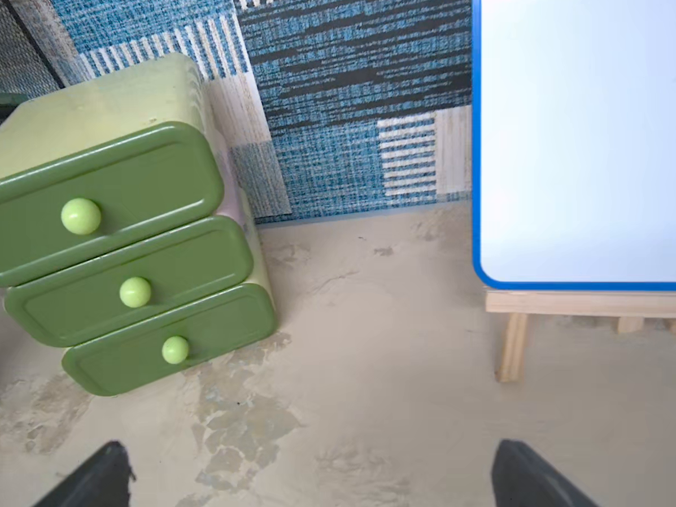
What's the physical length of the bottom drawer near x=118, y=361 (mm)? 201 millimetres.
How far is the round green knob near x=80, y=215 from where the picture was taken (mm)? 265 millimetres.
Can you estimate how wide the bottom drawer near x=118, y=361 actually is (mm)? 57 millimetres.
